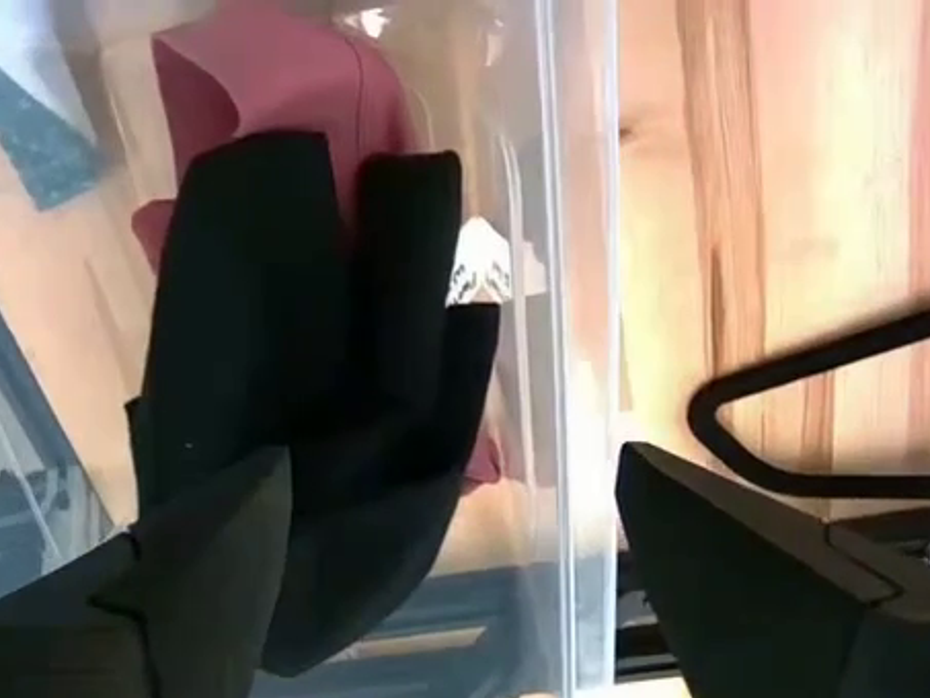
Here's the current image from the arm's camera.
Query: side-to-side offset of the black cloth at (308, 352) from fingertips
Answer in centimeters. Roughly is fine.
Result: My estimate is 4 cm left.
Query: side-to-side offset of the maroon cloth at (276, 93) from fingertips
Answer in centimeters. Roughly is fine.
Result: My estimate is 5 cm left.
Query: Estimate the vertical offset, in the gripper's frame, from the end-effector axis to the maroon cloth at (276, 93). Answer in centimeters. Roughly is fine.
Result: Move the gripper 6 cm up.
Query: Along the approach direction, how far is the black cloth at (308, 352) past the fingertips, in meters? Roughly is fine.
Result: Something like 0.08 m.
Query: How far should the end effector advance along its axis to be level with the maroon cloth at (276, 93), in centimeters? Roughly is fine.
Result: Roughly 11 cm ahead of the tips.
